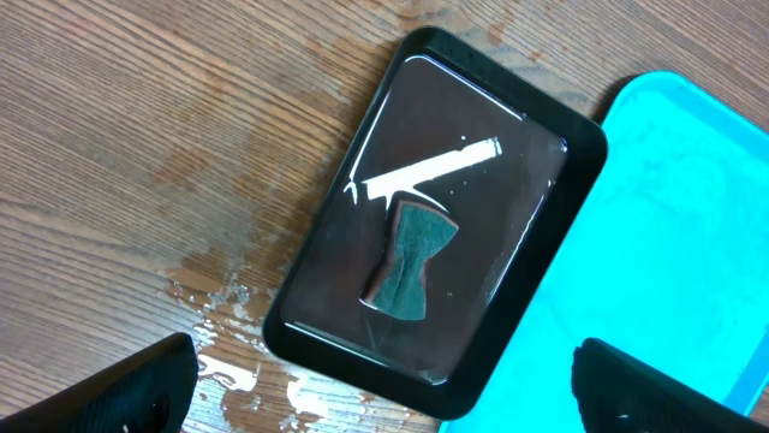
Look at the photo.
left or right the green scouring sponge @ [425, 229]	right
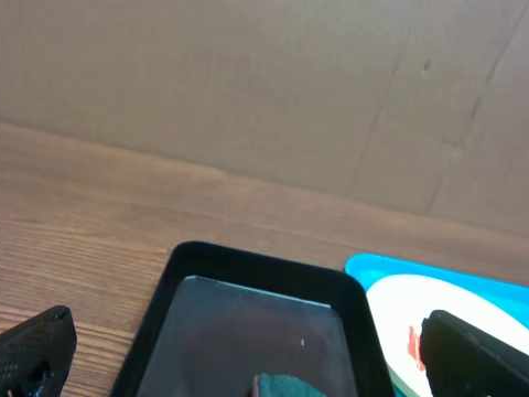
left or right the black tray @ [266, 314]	right
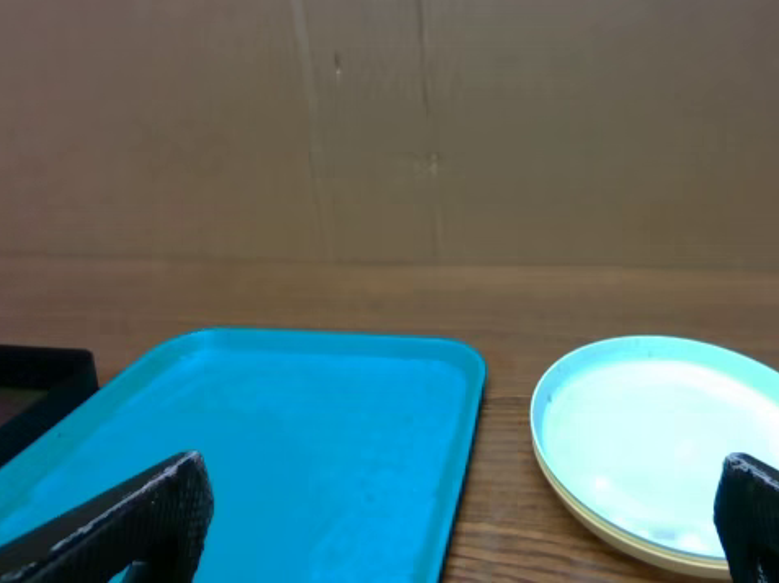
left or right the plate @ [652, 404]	right
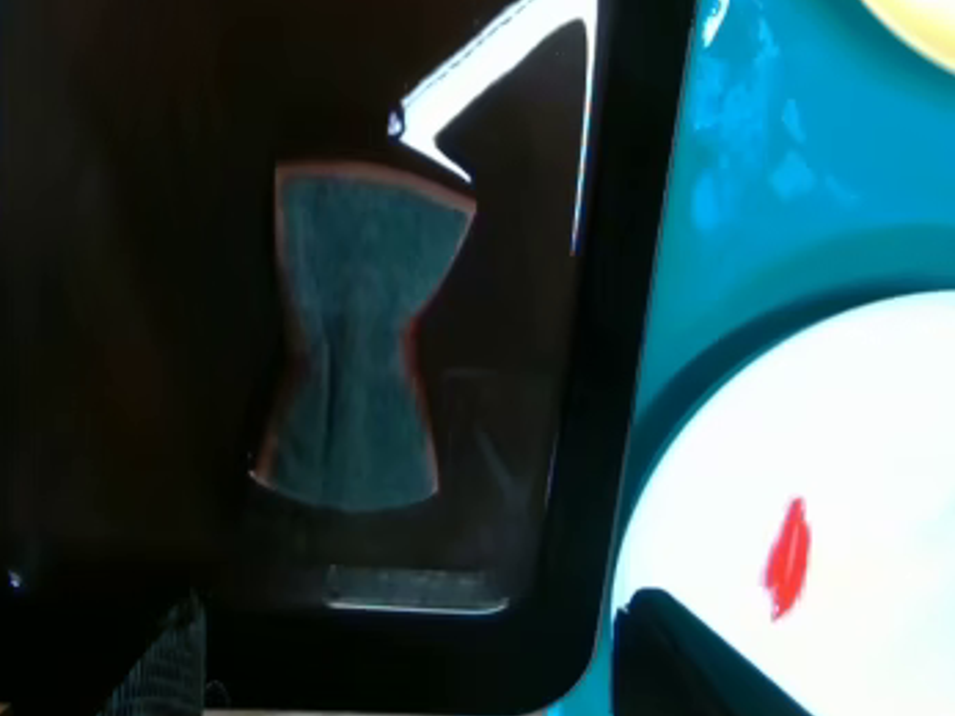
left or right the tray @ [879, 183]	right
